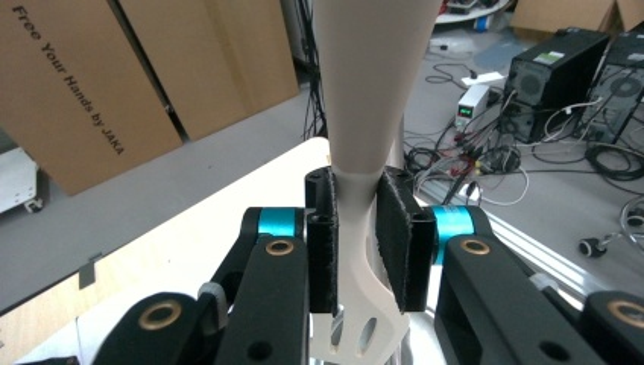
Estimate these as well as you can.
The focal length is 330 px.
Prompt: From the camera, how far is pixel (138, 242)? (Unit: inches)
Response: 20.4 inches

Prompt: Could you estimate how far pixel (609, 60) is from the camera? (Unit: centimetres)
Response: 122.6 centimetres

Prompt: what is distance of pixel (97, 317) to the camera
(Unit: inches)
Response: 16.1 inches

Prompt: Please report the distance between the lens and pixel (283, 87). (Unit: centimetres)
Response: 204.0 centimetres

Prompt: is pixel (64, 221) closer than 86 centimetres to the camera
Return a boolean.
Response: False

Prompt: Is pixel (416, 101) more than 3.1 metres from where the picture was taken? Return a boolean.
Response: False

